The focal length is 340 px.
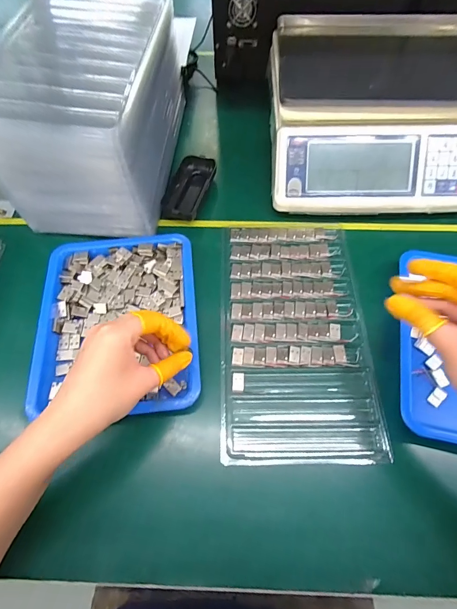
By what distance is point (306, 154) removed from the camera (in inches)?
16.87

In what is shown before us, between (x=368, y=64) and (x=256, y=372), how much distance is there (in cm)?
55.1

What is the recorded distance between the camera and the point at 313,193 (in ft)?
1.443

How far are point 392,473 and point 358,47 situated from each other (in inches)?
24.11

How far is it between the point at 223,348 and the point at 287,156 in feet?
0.844

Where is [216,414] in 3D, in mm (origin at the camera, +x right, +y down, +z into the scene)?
(-13, 115, 349)

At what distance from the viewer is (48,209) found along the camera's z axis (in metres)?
0.457

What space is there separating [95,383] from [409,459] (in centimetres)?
35.8

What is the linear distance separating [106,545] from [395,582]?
0.834 ft

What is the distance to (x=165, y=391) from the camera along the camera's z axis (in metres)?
0.355

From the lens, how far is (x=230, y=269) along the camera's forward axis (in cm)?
42.6

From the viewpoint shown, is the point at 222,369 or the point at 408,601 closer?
the point at 222,369

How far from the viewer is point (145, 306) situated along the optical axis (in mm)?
399

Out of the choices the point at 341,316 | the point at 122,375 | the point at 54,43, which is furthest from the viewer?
the point at 54,43

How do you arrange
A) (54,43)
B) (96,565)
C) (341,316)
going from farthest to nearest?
1. (54,43)
2. (341,316)
3. (96,565)

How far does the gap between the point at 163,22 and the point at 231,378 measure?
1.434ft

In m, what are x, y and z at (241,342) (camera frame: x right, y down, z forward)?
(0.015, 0.043, 0.379)

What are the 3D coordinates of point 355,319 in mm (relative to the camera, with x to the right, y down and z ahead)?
(148, 18, 390)

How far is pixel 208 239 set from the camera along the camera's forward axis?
1.478 ft

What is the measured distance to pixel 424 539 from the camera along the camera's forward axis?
31.6 centimetres

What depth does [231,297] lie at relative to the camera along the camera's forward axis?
0.405m

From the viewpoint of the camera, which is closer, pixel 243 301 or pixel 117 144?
pixel 117 144

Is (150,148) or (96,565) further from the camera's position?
(150,148)
